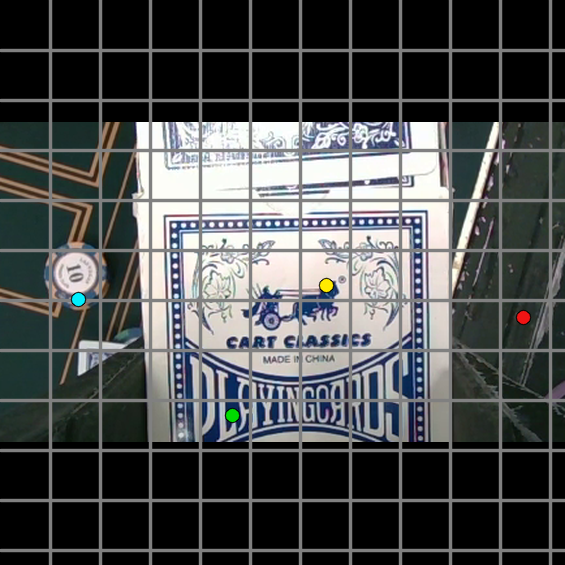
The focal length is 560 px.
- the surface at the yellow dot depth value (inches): 5
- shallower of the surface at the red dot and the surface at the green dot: surface at the green dot
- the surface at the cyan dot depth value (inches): 15
